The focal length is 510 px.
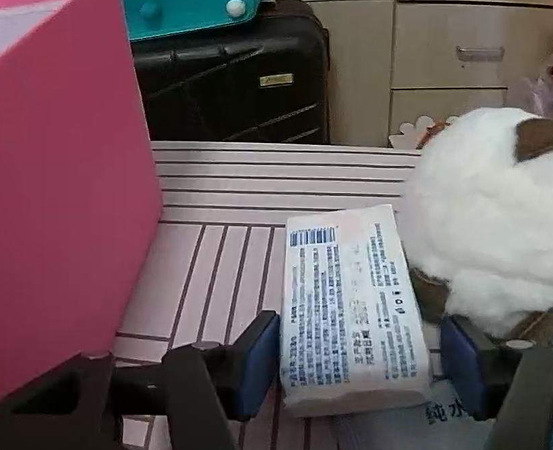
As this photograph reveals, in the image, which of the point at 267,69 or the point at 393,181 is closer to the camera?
the point at 393,181

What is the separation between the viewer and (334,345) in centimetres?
13.5

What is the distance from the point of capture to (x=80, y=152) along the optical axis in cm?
15.0

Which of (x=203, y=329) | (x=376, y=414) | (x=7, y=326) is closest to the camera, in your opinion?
(x=7, y=326)

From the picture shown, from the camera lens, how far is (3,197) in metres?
0.112

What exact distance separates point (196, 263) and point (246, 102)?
0.564 m

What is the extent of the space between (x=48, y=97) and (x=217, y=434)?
103 millimetres

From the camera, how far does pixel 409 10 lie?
844 millimetres

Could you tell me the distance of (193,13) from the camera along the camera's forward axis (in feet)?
2.224

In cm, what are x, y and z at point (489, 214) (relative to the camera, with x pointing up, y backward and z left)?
(0.3, -13.3, -5.9)

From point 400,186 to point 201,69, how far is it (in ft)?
1.759

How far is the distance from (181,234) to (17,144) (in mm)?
106

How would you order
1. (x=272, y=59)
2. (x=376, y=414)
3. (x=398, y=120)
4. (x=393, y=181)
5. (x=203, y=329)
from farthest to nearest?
(x=398, y=120) → (x=272, y=59) → (x=393, y=181) → (x=203, y=329) → (x=376, y=414)

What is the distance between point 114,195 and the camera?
17.7 centimetres

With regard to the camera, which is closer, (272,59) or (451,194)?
(451,194)

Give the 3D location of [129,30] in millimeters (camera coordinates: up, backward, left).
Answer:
(284, -695, 227)

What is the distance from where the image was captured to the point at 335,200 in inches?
8.79

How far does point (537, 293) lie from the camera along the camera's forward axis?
12.8cm

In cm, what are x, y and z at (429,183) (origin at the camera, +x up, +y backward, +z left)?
(1.2, -14.9, -4.6)

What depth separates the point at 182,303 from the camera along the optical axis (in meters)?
0.188

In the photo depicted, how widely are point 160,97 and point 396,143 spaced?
1.698 feet

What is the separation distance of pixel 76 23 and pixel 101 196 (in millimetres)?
58

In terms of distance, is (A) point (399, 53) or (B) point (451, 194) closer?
(B) point (451, 194)
